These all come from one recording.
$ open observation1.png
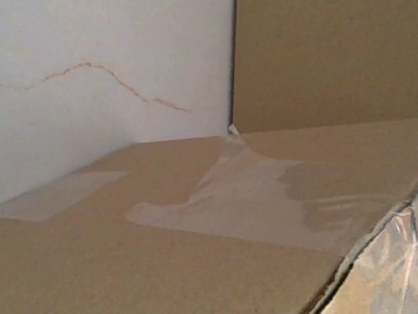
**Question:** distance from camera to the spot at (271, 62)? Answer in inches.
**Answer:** Approximately 11.5 in.

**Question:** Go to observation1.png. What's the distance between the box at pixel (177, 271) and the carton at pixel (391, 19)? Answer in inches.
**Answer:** Approximately 7.6 in.

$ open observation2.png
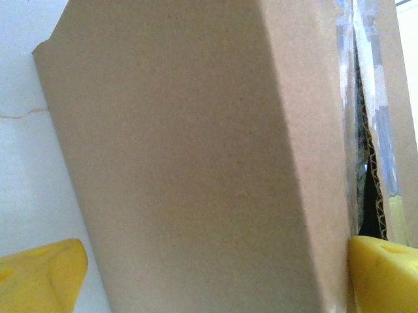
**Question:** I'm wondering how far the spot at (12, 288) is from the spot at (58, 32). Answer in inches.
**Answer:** Approximately 4.4 in.

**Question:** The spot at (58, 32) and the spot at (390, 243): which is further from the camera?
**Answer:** The spot at (58, 32).

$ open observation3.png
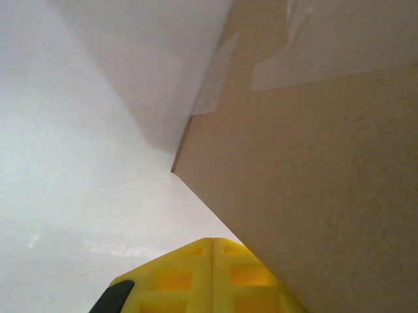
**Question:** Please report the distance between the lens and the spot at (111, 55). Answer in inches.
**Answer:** Approximately 6.2 in.

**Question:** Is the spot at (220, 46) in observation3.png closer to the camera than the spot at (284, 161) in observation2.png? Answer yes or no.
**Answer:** No.

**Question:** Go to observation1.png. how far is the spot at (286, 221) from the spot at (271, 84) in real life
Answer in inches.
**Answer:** Approximately 7.4 in.

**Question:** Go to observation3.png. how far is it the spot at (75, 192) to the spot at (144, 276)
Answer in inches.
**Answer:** Approximately 4.7 in.

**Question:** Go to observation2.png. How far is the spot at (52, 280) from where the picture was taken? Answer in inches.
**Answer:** Approximately 3.0 in.

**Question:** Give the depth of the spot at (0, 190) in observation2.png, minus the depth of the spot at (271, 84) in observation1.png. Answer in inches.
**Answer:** -5.8 in.

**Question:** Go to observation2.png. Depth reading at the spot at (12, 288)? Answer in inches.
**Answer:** Approximately 2.4 in.

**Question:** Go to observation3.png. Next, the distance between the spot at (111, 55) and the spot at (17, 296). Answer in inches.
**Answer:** Approximately 6.4 in.

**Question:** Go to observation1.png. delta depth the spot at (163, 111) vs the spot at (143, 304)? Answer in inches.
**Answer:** Approximately 7.1 in.

